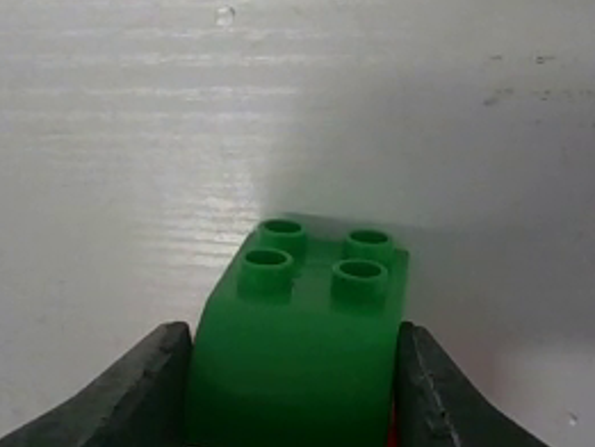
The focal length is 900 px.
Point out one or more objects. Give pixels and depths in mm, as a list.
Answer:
- green brick [302,345]: 139 mm

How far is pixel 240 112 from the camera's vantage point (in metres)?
0.163

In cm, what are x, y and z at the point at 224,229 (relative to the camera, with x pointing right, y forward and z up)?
(-1.4, 17.1, -0.1)

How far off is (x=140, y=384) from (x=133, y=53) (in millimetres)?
72

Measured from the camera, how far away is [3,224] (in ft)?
0.592

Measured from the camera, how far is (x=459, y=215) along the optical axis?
0.529 feet

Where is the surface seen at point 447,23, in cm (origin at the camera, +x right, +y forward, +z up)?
(2.5, 15.0, 3.4)

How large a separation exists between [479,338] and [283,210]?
0.145ft

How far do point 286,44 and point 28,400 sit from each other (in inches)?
3.80

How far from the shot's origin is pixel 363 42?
0.506 ft

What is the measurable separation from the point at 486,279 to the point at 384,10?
0.171ft

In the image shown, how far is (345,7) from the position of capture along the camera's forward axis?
15.3 cm

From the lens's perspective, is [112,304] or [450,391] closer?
[450,391]

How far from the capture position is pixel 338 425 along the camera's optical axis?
13.5 cm

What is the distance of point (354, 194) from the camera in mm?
164

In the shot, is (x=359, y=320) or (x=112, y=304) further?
(x=112, y=304)

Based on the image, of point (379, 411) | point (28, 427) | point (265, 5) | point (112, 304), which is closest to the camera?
point (28, 427)

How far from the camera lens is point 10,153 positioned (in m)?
0.175
